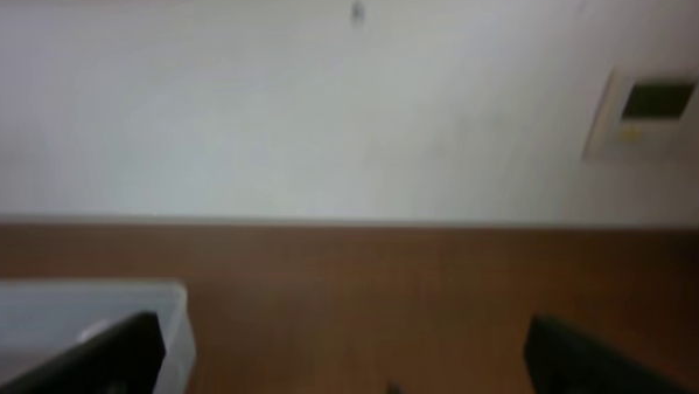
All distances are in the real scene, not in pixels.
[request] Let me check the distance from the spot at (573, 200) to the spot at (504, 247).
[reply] 14.1 centimeters.
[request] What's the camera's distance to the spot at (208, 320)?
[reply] 48.4 centimeters.
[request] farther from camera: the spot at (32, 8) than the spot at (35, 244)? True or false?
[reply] False.
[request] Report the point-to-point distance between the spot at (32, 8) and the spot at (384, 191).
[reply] 56.3 centimeters.
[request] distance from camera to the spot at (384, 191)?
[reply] 62.6 centimeters.
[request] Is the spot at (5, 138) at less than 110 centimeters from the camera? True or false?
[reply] True.
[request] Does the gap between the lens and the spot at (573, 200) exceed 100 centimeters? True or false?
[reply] False.
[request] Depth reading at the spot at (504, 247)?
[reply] 60.3 centimeters.
